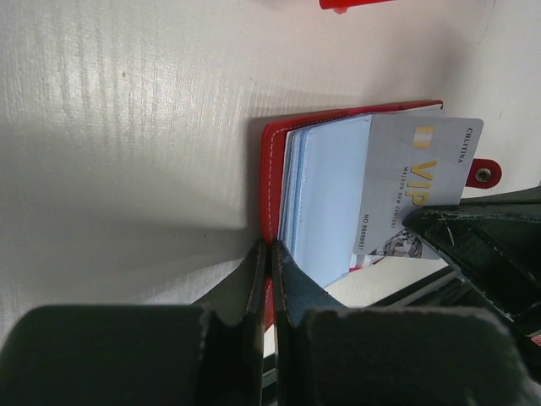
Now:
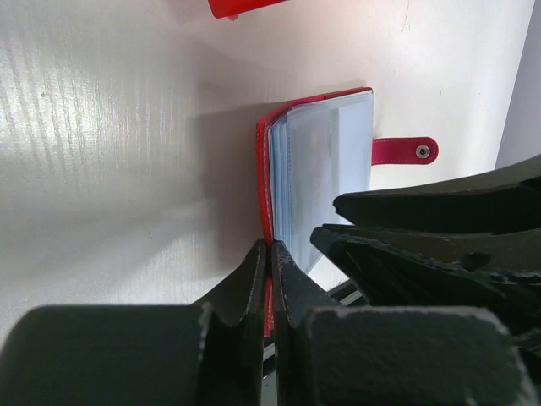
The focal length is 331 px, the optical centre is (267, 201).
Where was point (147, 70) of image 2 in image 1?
[231, 58]
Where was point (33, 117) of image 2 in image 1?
[110, 99]
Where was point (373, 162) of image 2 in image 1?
hidden
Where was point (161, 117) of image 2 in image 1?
[236, 112]
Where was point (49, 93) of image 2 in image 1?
[130, 73]
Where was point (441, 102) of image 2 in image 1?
[500, 124]
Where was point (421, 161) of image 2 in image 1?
[480, 185]
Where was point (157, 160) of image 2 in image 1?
[226, 158]
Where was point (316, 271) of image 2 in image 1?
[355, 288]
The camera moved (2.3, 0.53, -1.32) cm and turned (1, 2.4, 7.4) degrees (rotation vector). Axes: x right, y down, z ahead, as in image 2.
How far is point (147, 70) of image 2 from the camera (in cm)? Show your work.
Same point in image 1: (231, 58)
Lens distortion: small
With the camera's turn undone = (231, 58) rotated by (-1, -2.4, -7.4) degrees = (199, 71)
Parallax in x = 199 - 147 = 52 px
Pixels from centre = 199 - 267 = -68 px
Depth = (focal length * move right - pixels from centre * move ahead) / parallax = (331 * 2.3 - (-68) * (-1.32)) / 52 = (761.3 - 89.76) / 52 = 671.54 / 52 = 12.9 cm
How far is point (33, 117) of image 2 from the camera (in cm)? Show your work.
Same point in image 1: (110, 99)
Lens distortion: small
With the camera's turn undone = (110, 99) rotated by (-1, -2.4, -7.4) degrees = (82, 125)
Parallax in x = 82 - 33 = 49 px
Pixels from centre = 82 - 267 = -185 px
Depth = (focal length * move right - pixels from centre * move ahead) / parallax = (331 * 2.3 - (-185) * (-1.32)) / 49 = (761.3 - 244.2) / 49 = 517.1 / 49 = 10.6 cm
